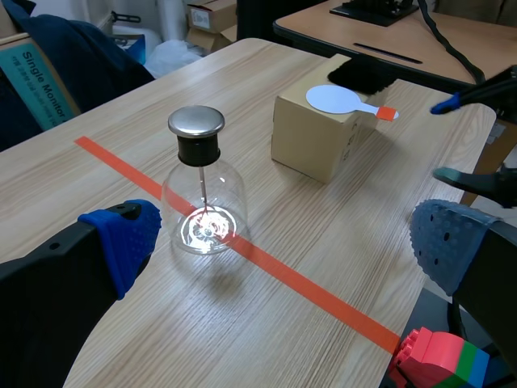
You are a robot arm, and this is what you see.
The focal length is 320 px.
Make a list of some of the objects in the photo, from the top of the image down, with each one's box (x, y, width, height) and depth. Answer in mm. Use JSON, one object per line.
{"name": "cardboard box", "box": [187, 0, 50, 33], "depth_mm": 2045}
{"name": "dark blue cloth", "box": [0, 0, 153, 150], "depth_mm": 600}
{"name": "cardboard box", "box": [187, 25, 50, 28], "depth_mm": 2126}
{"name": "cardboard box", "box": [0, 33, 80, 97], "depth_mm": 532}
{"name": "white plastic bag", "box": [145, 40, 56, 38], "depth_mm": 2089}
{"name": "cardboard box", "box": [271, 55, 101, 128], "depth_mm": 416}
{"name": "black brush", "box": [327, 56, 71, 39], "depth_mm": 426}
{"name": "dark blue cloth", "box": [0, 77, 42, 74], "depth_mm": 519}
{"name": "white paddle", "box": [306, 85, 93, 36], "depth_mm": 404}
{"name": "glass bottle", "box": [162, 106, 87, 149], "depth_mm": 317}
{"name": "colorful toy block", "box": [389, 327, 100, 61], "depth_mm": 266}

